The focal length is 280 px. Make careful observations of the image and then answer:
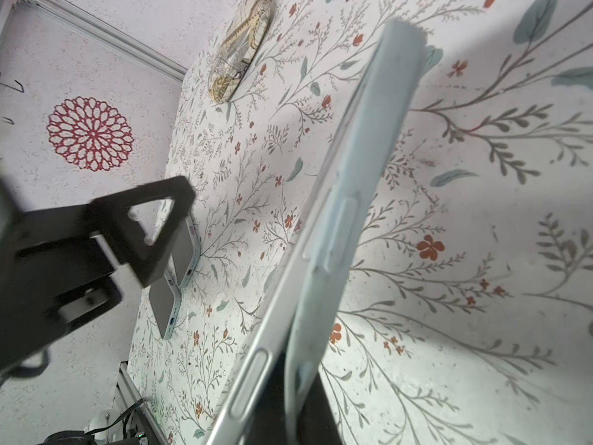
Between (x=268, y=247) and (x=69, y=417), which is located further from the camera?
(x=69, y=417)

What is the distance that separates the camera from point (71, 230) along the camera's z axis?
0.170 metres

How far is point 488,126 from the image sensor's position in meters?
0.146

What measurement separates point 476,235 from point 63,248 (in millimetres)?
234

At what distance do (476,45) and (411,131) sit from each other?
0.054 m

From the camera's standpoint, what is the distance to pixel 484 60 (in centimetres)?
15.4

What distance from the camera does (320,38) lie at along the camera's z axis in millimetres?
282

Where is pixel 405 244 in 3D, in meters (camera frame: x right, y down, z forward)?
(0.067, 0.013, 0.170)

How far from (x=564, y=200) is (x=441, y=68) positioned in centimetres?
10.1

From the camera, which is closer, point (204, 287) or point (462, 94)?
point (462, 94)

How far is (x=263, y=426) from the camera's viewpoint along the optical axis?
6.5 cm

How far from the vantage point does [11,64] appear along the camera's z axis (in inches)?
22.46

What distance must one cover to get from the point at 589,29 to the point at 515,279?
4.31 inches

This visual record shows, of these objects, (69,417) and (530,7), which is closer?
(530,7)

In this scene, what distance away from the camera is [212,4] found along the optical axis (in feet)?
1.926

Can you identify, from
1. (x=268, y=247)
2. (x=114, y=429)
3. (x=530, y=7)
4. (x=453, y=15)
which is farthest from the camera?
(x=114, y=429)

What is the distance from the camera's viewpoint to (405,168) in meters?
0.180

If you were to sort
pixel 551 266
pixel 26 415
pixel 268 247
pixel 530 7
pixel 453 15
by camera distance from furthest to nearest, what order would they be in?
pixel 26 415, pixel 268 247, pixel 453 15, pixel 530 7, pixel 551 266

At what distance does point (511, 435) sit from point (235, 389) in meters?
0.126

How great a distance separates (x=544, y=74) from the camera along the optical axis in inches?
5.18

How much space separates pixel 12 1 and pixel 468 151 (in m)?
0.901

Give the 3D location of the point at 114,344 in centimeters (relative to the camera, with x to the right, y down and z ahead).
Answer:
(-43.1, 27.1, 65.6)

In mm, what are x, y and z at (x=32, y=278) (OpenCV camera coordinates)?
(-139, 28, 144)
